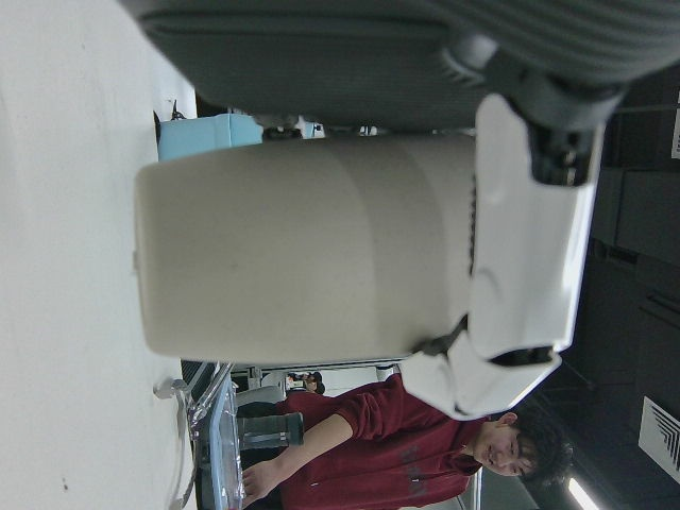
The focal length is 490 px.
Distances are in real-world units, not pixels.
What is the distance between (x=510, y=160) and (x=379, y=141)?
4.3 cm

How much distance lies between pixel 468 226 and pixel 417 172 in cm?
1.6

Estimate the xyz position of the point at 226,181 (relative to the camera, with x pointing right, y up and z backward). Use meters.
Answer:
(-0.025, 0.016, -0.107)

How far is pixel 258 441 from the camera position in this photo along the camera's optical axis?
3.700 ft

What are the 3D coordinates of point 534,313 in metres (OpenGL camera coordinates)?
(0.033, -0.010, -0.083)

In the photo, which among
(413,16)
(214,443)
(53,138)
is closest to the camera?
(413,16)

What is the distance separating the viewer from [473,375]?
0.315 feet

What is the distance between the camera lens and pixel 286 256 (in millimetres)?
100

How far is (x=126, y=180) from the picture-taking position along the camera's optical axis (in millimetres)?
481

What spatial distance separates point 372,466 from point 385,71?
62.29 inches

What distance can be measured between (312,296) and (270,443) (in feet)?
3.700

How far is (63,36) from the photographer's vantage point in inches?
14.21

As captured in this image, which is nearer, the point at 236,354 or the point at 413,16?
the point at 413,16

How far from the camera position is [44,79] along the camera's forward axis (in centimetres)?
33.0

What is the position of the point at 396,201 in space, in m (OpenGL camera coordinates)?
(0.012, 0.011, -0.103)

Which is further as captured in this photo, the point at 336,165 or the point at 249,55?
the point at 336,165

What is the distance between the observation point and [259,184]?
0.105 m

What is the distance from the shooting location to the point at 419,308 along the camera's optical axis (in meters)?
0.103

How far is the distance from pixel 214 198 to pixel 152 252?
17 mm

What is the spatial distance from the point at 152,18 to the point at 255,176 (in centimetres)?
3.8

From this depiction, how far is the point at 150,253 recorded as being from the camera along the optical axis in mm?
104

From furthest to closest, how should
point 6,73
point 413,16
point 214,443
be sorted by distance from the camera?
1. point 214,443
2. point 6,73
3. point 413,16

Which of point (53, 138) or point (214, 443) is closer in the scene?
point (53, 138)
